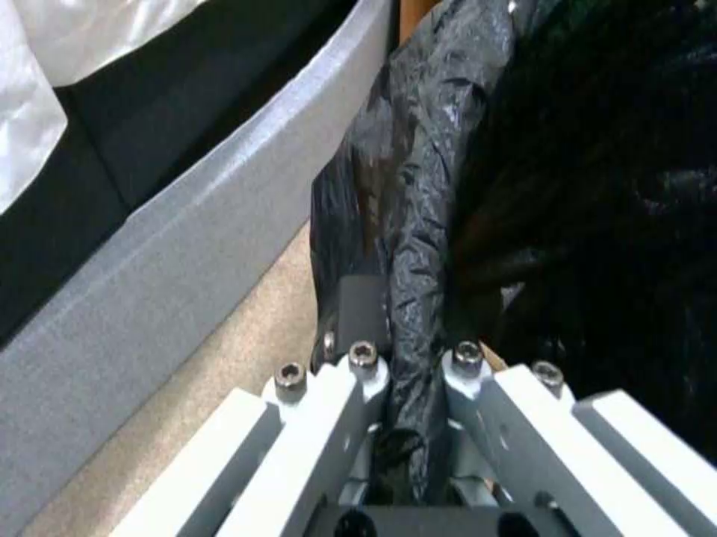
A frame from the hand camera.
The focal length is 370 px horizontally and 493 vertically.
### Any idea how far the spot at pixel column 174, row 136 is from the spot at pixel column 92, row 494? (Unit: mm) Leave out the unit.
348

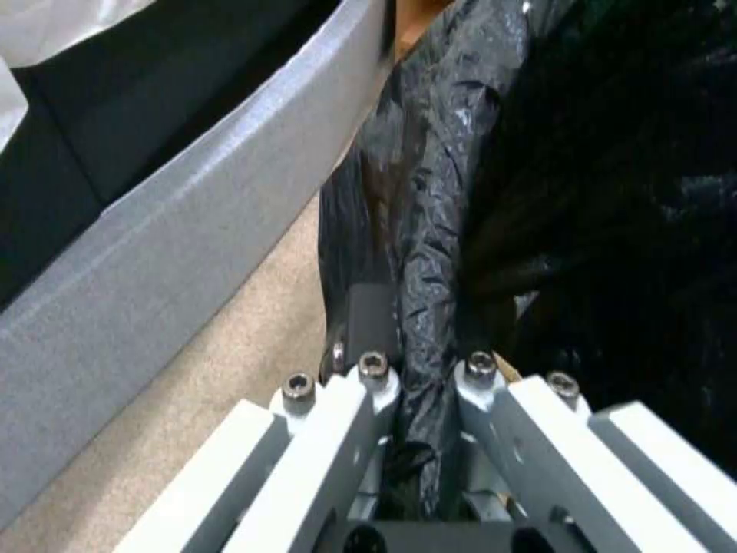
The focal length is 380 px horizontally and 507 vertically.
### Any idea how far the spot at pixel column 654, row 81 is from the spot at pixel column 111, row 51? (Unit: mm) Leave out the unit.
435

